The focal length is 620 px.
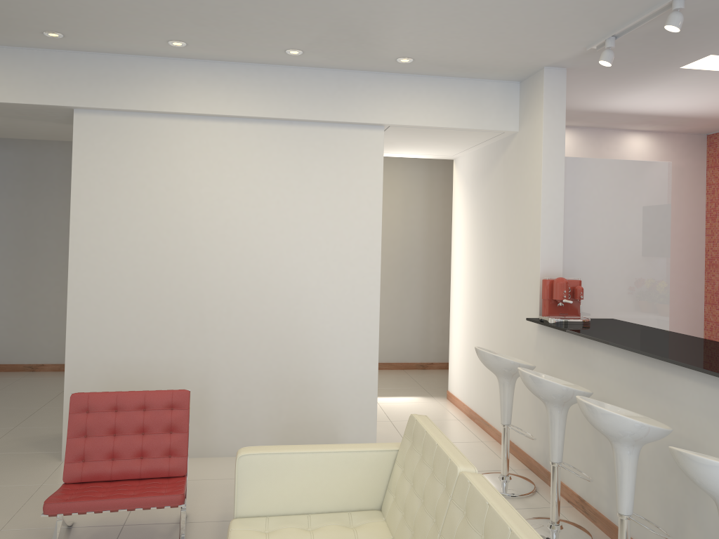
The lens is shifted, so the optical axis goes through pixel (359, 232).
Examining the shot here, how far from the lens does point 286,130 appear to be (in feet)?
16.9

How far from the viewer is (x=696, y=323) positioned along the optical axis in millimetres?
7461

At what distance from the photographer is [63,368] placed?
808cm

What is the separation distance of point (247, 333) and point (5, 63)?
278 centimetres

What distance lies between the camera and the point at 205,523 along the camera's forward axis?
152 inches

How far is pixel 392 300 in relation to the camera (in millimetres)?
8773

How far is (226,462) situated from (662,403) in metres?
3.23

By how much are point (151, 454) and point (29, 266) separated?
17.6 ft

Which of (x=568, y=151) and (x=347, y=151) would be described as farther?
(x=568, y=151)

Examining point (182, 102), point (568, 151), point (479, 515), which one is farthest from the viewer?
point (568, 151)

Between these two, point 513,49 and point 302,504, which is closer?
point 302,504

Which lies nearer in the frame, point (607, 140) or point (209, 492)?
point (209, 492)

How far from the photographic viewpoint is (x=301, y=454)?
3007 mm

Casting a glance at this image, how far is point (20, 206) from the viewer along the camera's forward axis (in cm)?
804

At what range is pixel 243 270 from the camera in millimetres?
5079

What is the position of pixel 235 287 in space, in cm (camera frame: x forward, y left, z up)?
(507, 101, -44)

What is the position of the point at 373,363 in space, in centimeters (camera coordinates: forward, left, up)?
(523, -12, -110)

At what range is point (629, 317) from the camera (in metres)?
5.18

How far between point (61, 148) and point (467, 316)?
5.64m

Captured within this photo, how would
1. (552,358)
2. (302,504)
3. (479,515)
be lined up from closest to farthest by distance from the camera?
(479,515) → (302,504) → (552,358)

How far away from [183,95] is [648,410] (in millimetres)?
3948

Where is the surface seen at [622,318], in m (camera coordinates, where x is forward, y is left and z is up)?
(5.17, -2.19, -0.71)

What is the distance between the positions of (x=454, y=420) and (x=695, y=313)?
3.41m
